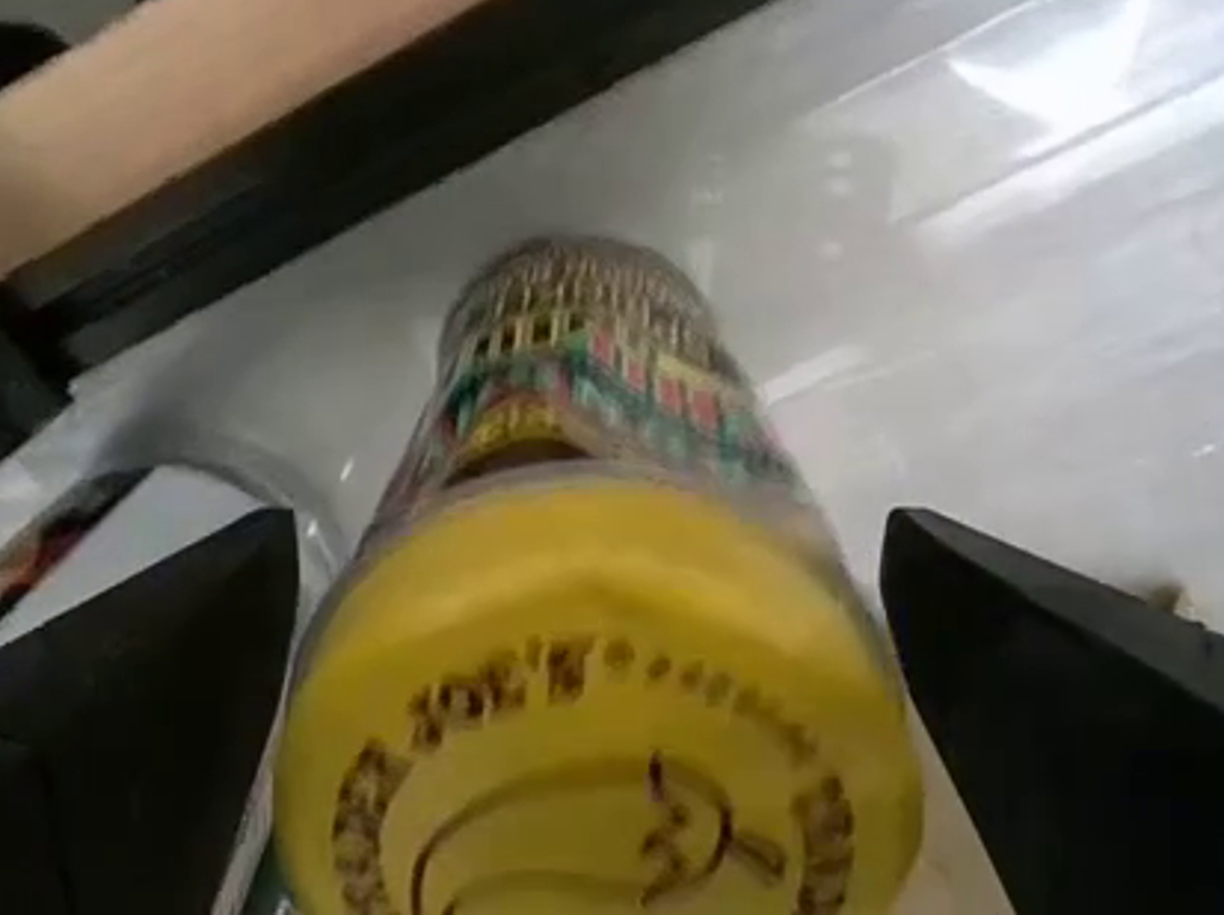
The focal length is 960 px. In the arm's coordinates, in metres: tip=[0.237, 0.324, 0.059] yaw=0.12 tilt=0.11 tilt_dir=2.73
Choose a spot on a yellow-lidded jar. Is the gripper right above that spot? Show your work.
Yellow-lidded jar: pixel (579, 587)
Going straight down, the gripper lands at: (602, 558)
Error right in the picture ≈ -0.002 m
Error up in the picture ≈ 0.019 m, ignoring height (the point only appears below the landing spot because of the viewpoint)
Picture right, in the arm's axes = (cos(yaw), sin(yaw)) = (cos(0.12), sin(0.12)) = (0.993, 0.120)
Picture up, in the arm's axes = (-sin(yaw), cos(yaw)) = (-0.120, 0.993)
Move = error right · picture right + error up · picture up = -0.002 · (0.993, 0.120) + 0.019 · (-0.120, 0.993) = (-0.004, 0.019) m
Goal = tip + move = (0.237, 0.324) + (-0.004, 0.019) = (0.233, 0.343) m
Distance to move = √((-0.004)² + 0.019²) = 0.019 m
Lined up (within 0.02 m)? 0.019 < 0.02, so yes
